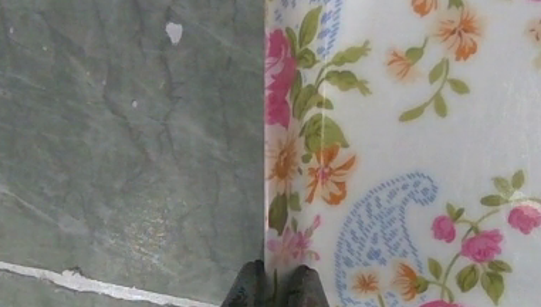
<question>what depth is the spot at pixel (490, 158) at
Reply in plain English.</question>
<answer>It's 13.4 centimetres away.</answer>
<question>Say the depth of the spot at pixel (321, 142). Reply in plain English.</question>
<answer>Roughly 13.9 centimetres.</answer>
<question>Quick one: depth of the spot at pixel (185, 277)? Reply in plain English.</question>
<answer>It's 16.0 centimetres away.</answer>
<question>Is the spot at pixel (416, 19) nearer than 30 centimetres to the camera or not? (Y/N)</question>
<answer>Y.</answer>
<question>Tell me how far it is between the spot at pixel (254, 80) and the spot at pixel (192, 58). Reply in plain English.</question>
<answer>1.5 centimetres or so.</answer>
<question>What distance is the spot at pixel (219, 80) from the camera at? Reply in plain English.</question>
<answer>Somewhere near 14.2 centimetres.</answer>
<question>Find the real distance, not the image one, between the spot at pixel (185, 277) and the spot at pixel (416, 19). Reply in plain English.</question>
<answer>Around 8.6 centimetres, point to point.</answer>
